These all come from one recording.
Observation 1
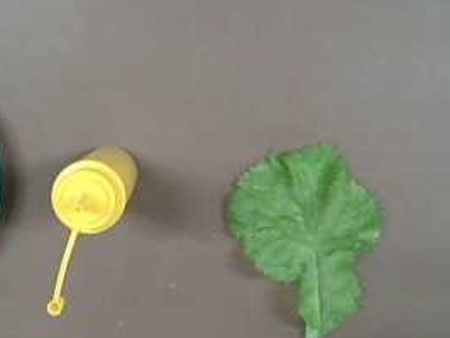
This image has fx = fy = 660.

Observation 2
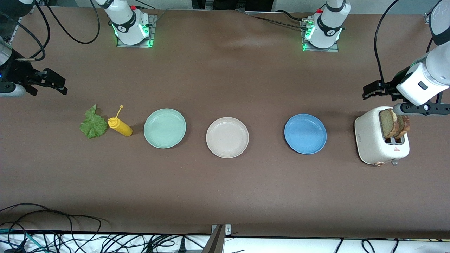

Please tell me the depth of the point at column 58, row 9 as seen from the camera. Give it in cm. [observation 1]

Approx. 53.3 centimeters

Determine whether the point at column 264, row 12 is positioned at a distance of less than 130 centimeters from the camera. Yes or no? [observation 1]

Yes

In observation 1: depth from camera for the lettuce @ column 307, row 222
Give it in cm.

Approx. 56.0 centimeters

